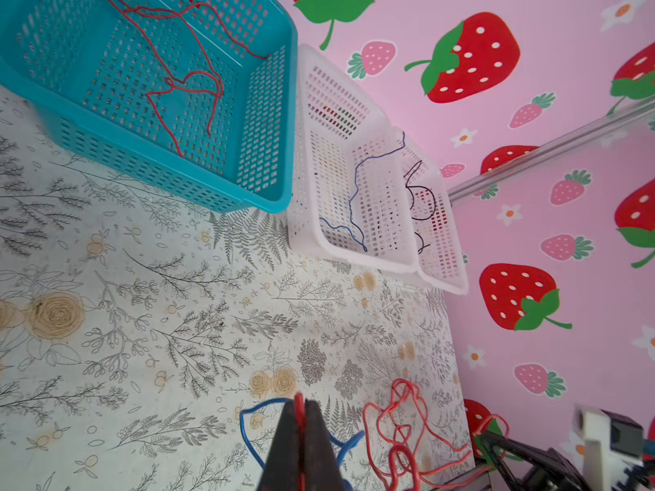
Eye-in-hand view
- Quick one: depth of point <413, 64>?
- ~0.599 m
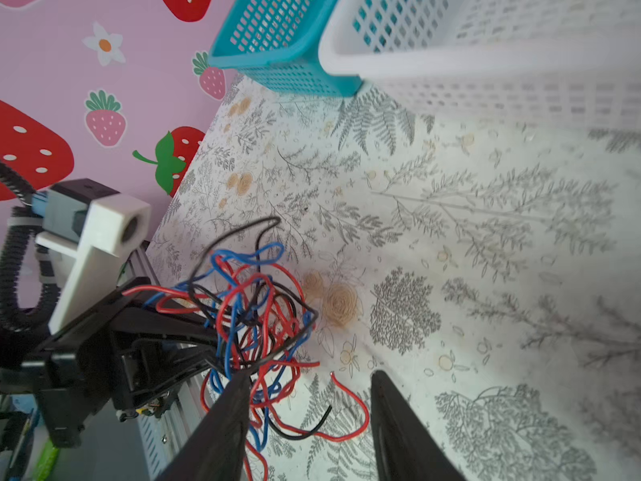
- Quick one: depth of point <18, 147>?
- ~0.452 m
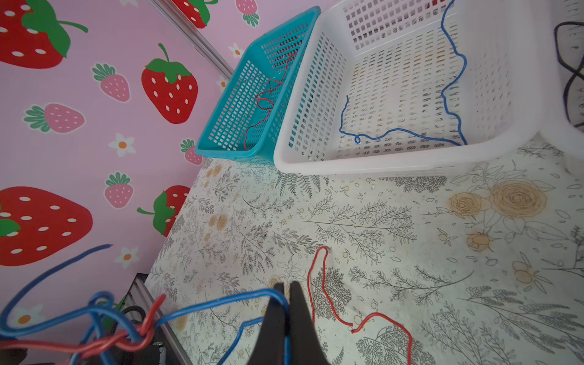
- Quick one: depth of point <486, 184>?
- ~0.229 m
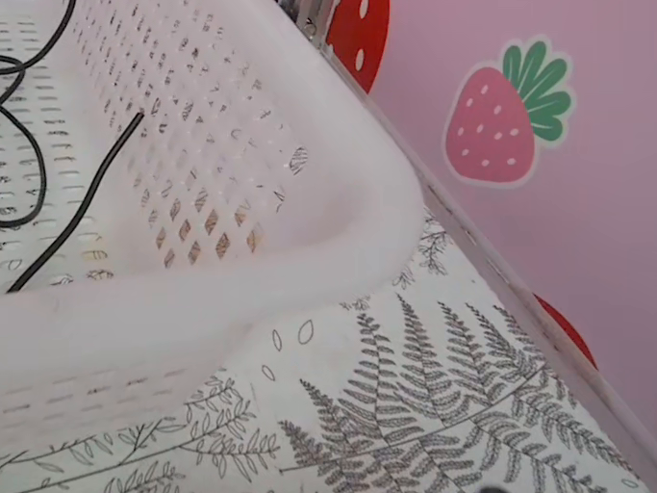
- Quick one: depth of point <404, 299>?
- ~0.295 m
